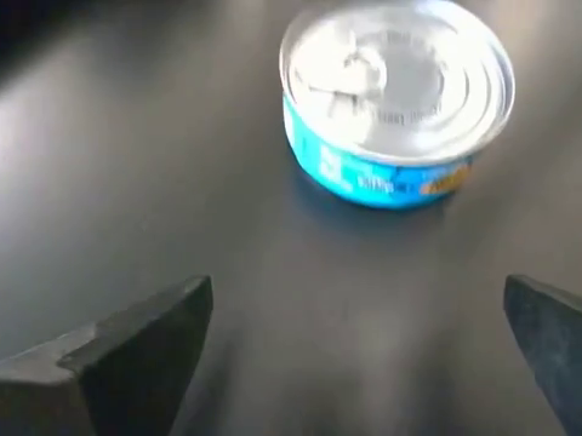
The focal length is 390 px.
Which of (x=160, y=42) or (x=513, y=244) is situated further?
(x=160, y=42)

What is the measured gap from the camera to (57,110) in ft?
0.581

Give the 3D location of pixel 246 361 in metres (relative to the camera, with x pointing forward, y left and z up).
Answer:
(0.131, 0.014, -0.048)

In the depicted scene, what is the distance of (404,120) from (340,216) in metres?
0.044

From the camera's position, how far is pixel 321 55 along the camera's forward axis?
0.464 feet

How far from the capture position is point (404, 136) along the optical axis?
0.419 feet

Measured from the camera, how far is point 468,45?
5.45 inches

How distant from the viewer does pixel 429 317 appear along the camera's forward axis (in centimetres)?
13.5

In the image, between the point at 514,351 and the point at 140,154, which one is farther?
the point at 140,154

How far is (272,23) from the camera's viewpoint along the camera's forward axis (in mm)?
200

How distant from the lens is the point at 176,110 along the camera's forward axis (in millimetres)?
177

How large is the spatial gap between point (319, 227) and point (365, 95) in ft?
0.168

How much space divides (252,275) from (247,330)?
0.76 inches

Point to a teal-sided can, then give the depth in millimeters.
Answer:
(395,99), 132 millimeters

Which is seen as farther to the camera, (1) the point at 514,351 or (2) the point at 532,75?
(2) the point at 532,75

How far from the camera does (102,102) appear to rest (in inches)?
7.05

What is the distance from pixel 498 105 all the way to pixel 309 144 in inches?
2.65

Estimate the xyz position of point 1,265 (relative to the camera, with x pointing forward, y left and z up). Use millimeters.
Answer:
(147, 102, -17)
